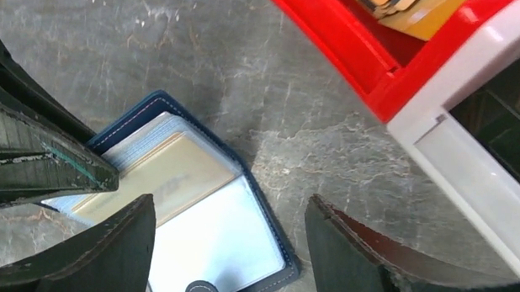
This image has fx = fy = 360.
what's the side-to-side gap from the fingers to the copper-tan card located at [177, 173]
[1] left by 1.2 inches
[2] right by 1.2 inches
1
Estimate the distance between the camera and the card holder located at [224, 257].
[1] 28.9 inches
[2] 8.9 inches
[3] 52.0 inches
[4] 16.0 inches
2
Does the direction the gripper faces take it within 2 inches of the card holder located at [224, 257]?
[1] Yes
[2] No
2
